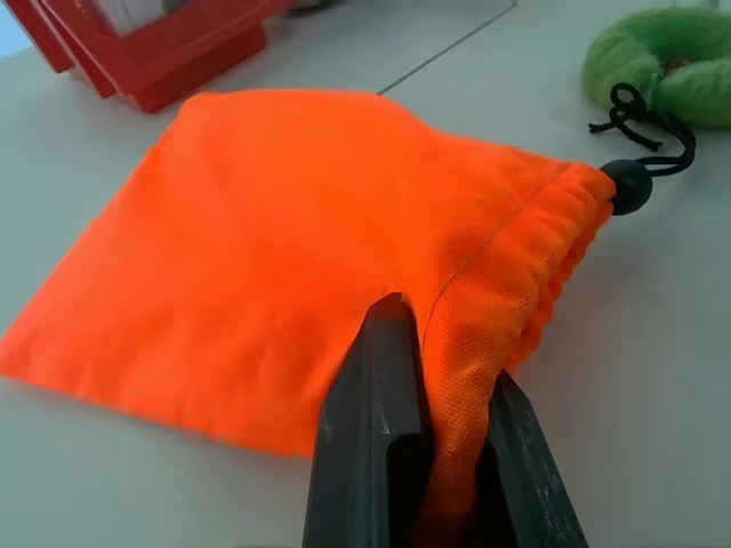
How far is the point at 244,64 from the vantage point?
1.018 ft

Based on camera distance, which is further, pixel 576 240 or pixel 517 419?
pixel 576 240

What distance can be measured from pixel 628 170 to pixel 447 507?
111 millimetres

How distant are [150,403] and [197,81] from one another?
242mm

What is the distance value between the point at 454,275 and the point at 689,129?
0.535ft

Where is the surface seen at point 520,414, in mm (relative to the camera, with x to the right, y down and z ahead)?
(22, 20, 63)

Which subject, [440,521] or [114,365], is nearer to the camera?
[440,521]

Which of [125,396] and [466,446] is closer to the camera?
[466,446]

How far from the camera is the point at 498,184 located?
107 mm

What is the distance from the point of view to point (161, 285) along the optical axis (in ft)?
0.493

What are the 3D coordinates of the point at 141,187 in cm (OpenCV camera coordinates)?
(-9.2, -3.6, 18.5)

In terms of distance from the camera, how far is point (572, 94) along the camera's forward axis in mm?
207

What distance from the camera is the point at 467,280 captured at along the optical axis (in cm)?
7.7

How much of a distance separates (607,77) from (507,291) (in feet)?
0.530

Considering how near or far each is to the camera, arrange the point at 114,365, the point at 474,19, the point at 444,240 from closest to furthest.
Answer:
the point at 444,240 → the point at 114,365 → the point at 474,19

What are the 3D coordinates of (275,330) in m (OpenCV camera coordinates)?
(-0.024, 0.015, 0.120)

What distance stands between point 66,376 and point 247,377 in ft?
0.224

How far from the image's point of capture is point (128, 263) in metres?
0.162

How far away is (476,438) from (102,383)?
122 mm

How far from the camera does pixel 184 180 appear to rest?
6.91 inches

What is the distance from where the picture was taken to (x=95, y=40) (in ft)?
0.817

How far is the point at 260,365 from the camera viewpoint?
0.117 meters

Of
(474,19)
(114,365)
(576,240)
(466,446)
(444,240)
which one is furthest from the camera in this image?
(474,19)
